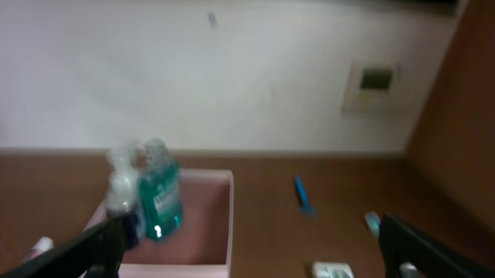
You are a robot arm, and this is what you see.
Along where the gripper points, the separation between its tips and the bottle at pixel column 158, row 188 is 9.5 inches.
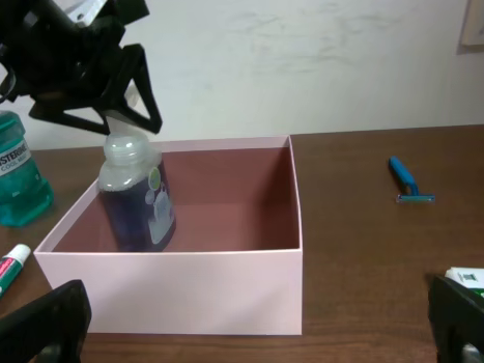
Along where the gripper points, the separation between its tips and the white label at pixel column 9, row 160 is 11.8 inches.
